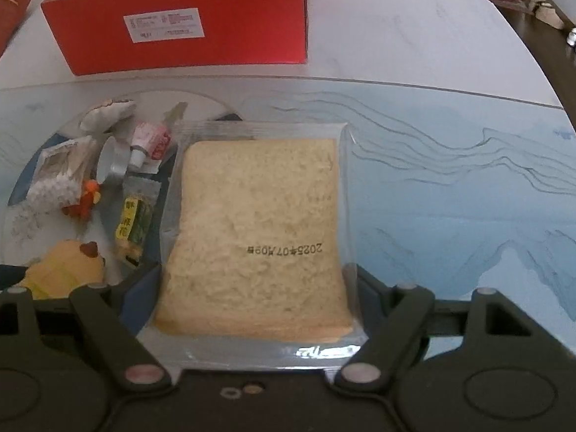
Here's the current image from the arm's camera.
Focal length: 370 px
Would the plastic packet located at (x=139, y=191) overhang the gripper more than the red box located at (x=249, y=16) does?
no
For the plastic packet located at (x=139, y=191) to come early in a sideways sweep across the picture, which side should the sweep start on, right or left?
left
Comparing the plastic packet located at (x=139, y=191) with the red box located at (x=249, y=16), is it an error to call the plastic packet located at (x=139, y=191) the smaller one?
no
